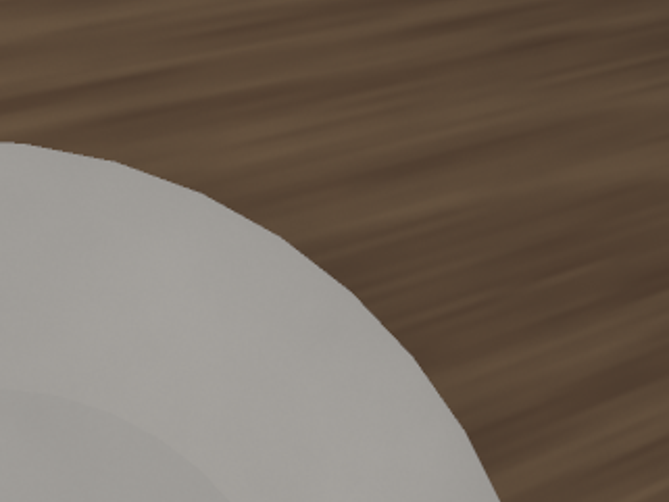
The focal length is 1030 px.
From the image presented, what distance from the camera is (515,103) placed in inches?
11.17

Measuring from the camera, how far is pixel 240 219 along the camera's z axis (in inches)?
8.54

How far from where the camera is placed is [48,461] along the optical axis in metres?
0.198

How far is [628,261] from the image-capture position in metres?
0.281

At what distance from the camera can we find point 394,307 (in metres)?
0.247

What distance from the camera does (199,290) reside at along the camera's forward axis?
213 millimetres

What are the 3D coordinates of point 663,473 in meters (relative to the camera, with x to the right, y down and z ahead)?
(0.080, 0.055, 0.262)

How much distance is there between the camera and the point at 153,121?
0.779 ft

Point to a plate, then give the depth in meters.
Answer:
[17,488], 0.194 meters

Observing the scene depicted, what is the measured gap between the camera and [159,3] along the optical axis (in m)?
0.249

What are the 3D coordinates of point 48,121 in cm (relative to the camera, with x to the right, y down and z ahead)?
(-6.4, -2.9, 22.7)
